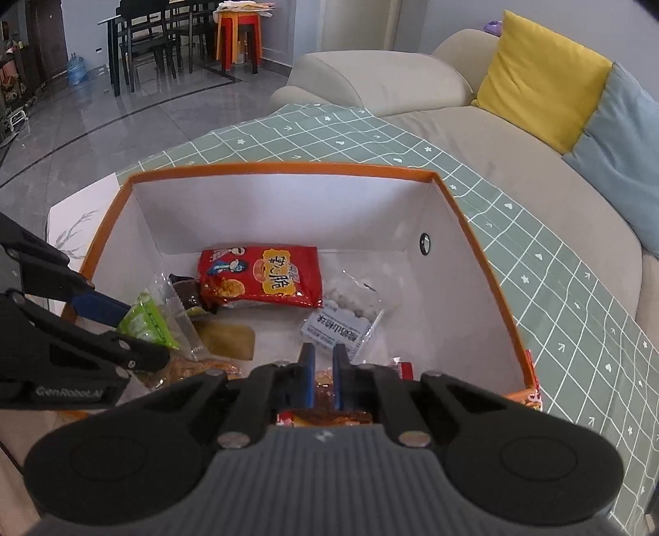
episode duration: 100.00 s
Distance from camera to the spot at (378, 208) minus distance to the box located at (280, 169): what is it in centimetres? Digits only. 4.8
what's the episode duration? 100.00 s
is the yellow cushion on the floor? No, it's on the sofa.
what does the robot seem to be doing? It looks to be picking up or placing snack packets in the open box.
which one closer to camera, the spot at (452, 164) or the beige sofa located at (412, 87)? spot at (452, 164)
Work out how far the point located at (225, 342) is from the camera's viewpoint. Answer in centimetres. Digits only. 23.3
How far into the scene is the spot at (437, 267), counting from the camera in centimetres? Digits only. 27.7
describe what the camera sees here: A black gripper is over an open white box with an orange rim holding several snack packets, with a green checked cloth, a sofa with cushions and a tiled floor around it.
